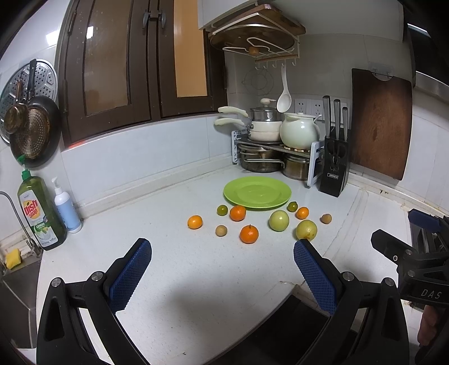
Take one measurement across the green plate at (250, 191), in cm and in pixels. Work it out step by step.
Actual span ≈ 21.8 cm
Edge pixels: (223, 192), (291, 192)
Apparent span = 291 - 223 = 68 px
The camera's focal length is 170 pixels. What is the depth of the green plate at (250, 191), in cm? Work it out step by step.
Depth = focal length · actual span / apparent span = 170 · 21.8 / 68 = 54.5 cm
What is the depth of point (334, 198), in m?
0.503
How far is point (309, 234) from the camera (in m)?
0.325
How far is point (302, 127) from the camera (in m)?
0.515
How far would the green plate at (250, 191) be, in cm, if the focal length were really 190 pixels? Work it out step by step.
Depth = focal length · actual span / apparent span = 190 · 21.8 / 68 = 60.9 cm
